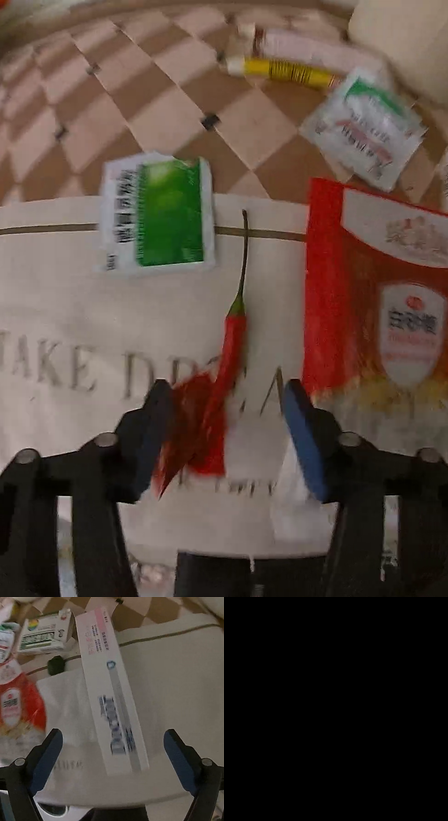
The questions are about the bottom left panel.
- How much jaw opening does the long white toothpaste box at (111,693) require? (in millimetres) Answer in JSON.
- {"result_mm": 47}
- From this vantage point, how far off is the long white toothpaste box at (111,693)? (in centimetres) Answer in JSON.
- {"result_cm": 16.6}
